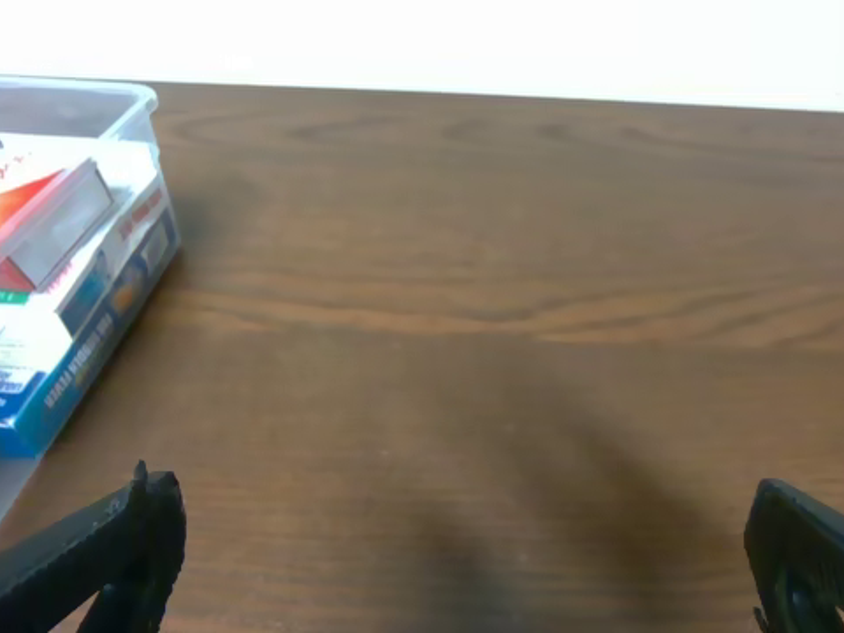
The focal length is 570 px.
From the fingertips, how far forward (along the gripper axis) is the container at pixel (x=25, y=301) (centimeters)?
about 15.9 centimeters
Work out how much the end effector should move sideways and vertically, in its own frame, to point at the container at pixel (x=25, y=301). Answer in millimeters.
left by 198 millimeters and down by 29 millimeters
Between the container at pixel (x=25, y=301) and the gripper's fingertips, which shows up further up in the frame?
the container at pixel (x=25, y=301)
